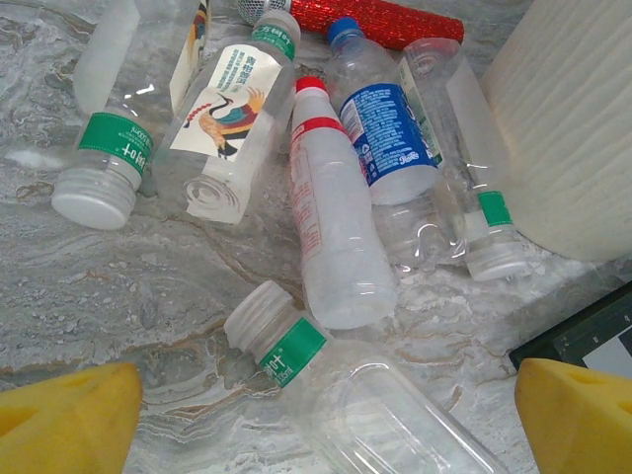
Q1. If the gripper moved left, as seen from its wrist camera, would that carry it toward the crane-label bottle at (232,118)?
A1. yes

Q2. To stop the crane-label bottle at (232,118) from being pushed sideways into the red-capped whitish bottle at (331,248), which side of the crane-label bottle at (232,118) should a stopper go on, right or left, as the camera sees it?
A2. right

